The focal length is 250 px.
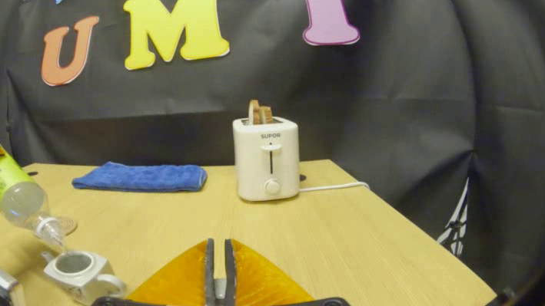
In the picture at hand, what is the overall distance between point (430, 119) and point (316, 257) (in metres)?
0.56

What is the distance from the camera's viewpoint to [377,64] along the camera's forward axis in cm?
59.5

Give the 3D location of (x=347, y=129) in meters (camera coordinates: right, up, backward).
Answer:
(0.215, 0.070, -0.675)

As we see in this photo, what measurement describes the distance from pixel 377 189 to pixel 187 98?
0.63 metres

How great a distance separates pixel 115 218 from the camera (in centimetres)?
36.8

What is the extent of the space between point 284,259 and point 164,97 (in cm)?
59.5

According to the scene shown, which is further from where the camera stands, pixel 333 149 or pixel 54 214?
pixel 333 149

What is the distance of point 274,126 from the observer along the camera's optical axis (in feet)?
1.50

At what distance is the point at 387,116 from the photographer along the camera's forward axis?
2.076 ft

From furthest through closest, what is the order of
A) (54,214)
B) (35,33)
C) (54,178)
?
1. (35,33)
2. (54,178)
3. (54,214)

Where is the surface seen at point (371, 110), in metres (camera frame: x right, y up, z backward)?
(0.283, 0.126, -0.639)

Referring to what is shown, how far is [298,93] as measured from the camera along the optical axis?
644 millimetres

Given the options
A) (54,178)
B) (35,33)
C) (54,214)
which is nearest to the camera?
(54,214)

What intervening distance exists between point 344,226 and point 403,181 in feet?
1.31

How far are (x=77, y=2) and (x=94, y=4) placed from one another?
0.410ft

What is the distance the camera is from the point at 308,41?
582mm

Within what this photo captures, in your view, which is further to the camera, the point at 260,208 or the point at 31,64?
the point at 31,64

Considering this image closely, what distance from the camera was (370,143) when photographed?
665 millimetres

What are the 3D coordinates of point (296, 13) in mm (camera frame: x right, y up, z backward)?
(85, 424, -565)

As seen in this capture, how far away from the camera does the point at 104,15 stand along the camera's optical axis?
58.9 cm

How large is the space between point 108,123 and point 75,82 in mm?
246

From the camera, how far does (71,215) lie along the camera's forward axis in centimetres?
34.4

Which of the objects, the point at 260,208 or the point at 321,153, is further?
the point at 321,153
